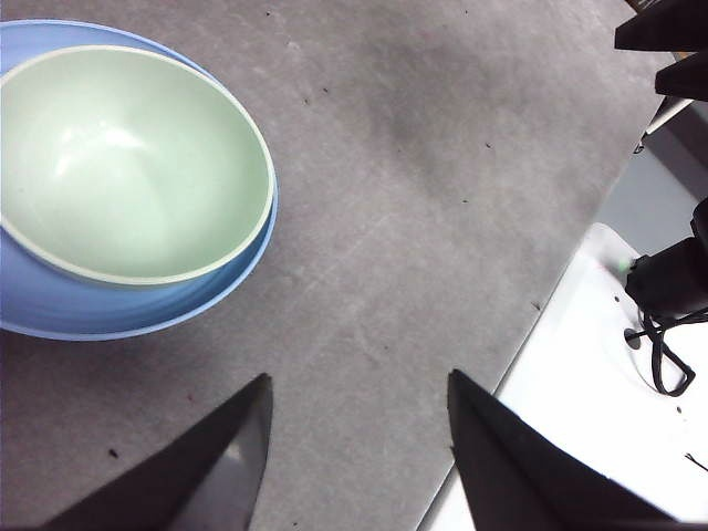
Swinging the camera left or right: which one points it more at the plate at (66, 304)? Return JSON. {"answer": "left"}
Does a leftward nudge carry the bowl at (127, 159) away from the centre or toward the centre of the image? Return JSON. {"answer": "away from the centre"}
